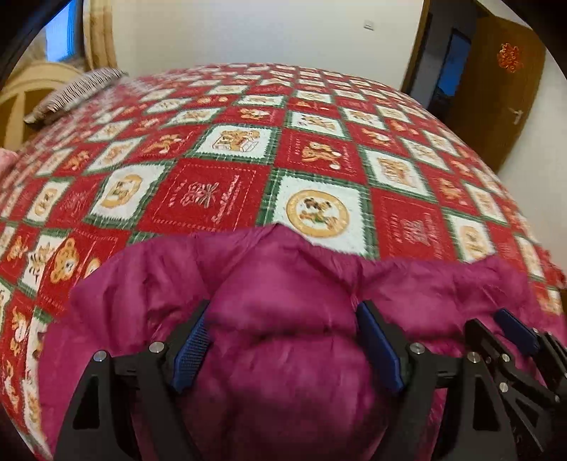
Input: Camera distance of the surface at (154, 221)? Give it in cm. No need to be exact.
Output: 15
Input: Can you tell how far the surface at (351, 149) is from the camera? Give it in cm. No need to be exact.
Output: 25
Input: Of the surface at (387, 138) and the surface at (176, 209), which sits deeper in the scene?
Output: surface at (387, 138)
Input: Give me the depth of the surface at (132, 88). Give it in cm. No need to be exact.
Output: 49
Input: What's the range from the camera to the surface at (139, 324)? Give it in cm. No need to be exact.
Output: 8
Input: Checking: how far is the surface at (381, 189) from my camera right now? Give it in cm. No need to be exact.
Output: 21
